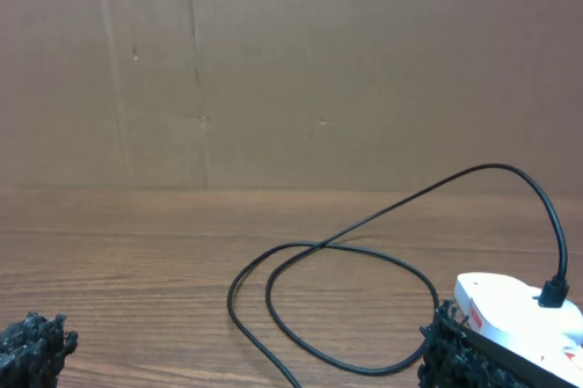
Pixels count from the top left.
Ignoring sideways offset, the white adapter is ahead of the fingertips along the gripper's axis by 5.0 inches.
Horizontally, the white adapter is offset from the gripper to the right.
